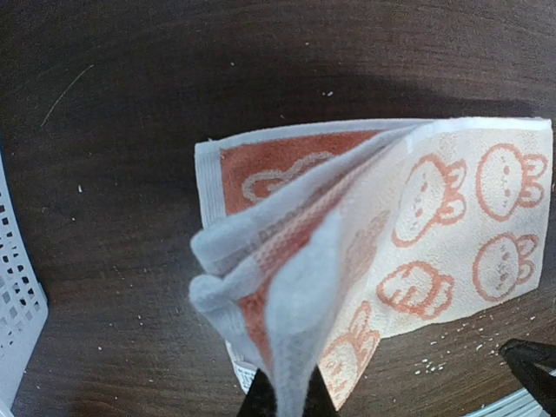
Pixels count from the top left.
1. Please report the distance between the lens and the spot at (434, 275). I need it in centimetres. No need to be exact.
16 centimetres
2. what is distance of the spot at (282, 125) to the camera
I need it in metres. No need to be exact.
0.15 metres
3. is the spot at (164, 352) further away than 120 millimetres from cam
yes
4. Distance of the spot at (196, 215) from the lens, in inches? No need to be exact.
6 inches
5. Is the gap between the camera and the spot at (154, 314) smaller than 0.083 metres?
no
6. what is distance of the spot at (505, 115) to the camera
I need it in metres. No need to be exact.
0.15 metres
